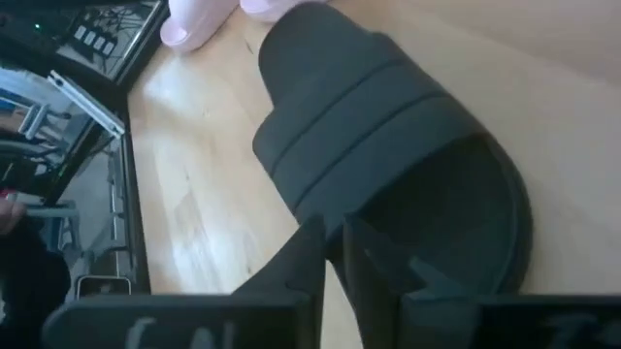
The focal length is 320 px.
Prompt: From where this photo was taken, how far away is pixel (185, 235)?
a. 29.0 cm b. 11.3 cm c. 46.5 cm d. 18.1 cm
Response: a

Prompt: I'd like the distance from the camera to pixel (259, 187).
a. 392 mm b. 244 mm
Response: b

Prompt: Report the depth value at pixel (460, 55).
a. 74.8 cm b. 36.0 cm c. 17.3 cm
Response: c

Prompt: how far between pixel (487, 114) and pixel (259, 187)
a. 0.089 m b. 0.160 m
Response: b

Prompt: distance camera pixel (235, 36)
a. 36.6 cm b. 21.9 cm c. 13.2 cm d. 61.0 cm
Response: a

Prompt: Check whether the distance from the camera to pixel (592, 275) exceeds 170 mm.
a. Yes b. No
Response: b

